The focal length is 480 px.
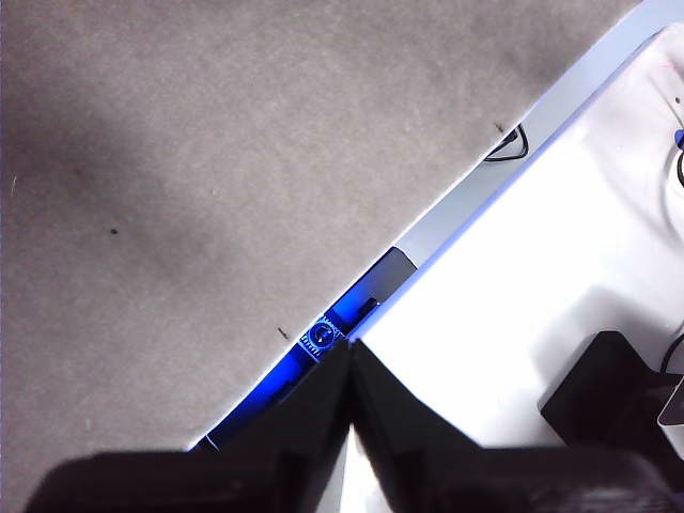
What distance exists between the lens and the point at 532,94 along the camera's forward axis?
14.77 inches

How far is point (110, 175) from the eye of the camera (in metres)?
0.27

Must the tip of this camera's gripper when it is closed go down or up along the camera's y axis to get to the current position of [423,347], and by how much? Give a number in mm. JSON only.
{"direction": "down", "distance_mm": 29}

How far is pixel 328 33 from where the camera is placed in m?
0.32

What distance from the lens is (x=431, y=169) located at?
335mm

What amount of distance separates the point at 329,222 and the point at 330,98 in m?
0.08

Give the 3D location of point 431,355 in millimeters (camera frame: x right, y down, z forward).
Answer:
(53, 64, 314)

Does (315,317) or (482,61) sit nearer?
(315,317)

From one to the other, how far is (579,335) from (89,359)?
1.045 feet

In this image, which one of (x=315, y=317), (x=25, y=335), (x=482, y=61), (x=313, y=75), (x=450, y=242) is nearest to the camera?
(x=25, y=335)

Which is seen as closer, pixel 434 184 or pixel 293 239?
pixel 293 239

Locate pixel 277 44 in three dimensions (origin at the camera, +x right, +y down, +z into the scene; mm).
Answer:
(-46, -135, 309)

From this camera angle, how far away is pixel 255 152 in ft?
0.97

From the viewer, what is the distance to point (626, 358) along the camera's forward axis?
34.2 cm

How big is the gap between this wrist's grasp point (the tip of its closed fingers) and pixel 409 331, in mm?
193

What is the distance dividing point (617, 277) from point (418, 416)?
0.35 m

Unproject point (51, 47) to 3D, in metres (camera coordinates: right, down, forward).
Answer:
(-0.162, -0.114, 0.263)

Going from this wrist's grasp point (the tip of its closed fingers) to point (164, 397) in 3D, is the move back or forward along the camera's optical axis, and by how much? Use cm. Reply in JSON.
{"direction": "forward", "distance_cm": 13.5}

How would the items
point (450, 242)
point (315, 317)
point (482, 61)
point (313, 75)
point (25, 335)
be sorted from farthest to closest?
1. point (482, 61)
2. point (450, 242)
3. point (313, 75)
4. point (315, 317)
5. point (25, 335)

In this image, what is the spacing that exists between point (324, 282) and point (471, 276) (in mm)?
106

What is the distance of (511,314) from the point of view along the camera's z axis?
339 mm

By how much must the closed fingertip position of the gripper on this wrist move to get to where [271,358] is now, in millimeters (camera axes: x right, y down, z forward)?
(-46, 29, 157)

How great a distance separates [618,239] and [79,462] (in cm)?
40.6

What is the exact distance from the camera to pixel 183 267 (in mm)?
270

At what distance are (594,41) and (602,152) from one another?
3.82 inches

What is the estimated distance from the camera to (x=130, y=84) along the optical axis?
0.28 m
